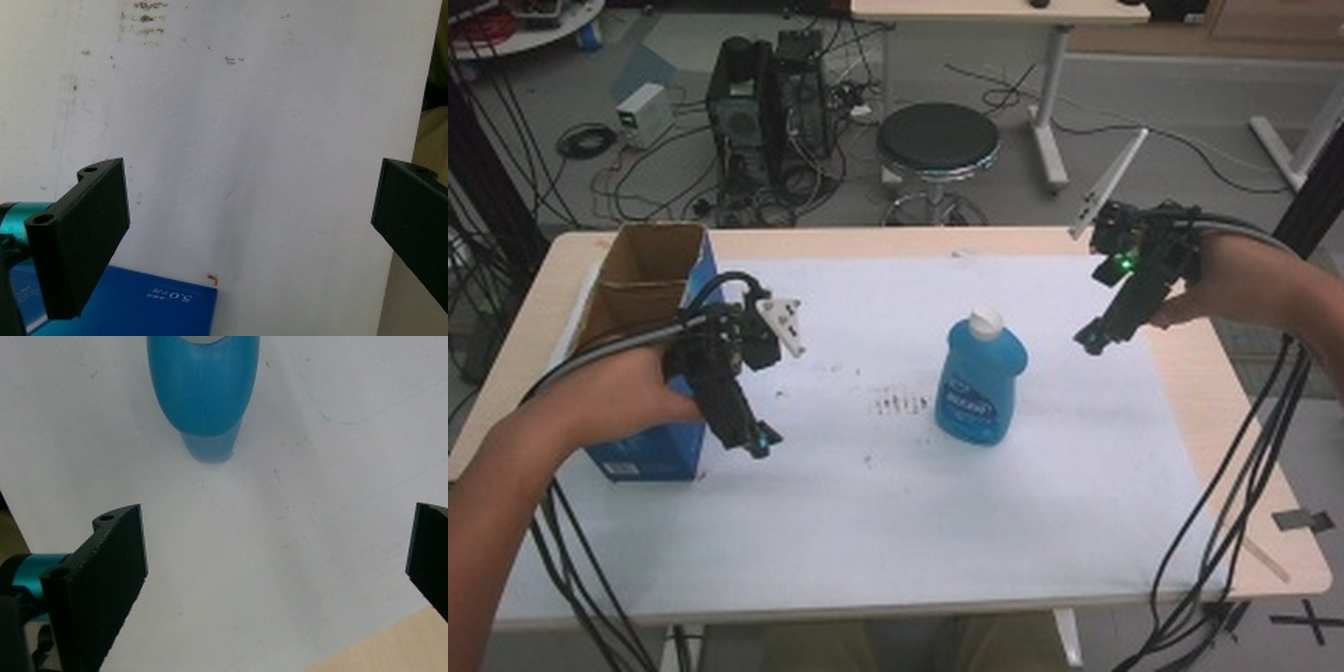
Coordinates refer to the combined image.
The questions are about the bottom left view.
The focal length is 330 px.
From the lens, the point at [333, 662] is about 31.5 centimetres away.
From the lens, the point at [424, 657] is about 31.6 centimetres away.
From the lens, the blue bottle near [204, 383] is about 14.5 centimetres away.
